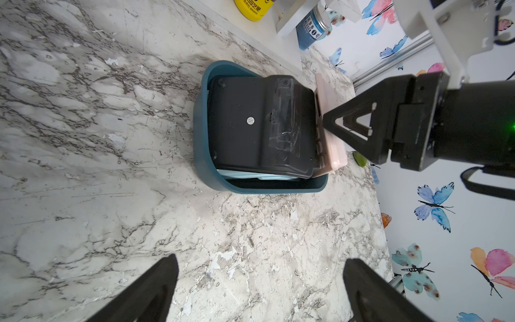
How far forward along the gripper's pointing direction does the blue storage box at pixel (226, 68) sit relative to the gripper's fingertips, in cm? A rough figure will do.
Answer: 20 centimeters
Say whether the blue storage box at pixel (226, 68) is left of the gripper.
Answer: Yes
how far up or down should you move the gripper, in its own frame, to line up on the blue storage box at pixel (226, 68), in cm? A rough figure will do.
Answer: Up 9 centimeters
